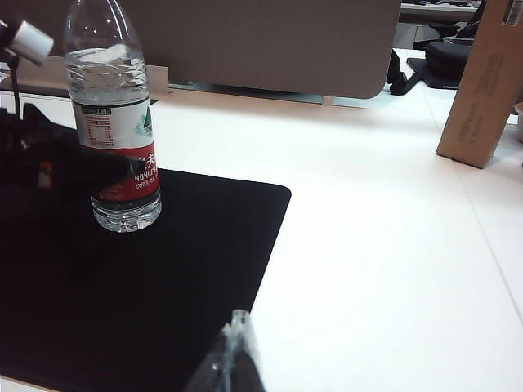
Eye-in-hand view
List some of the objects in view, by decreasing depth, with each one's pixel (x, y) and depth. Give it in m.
1. black mat: [420, 66]; 1.020 m
2. gray desk divider panel: [326, 47]; 0.681 m
3. brown cardboard box: [489, 86]; 0.482 m
4. black mat: [84, 306]; 0.281 m

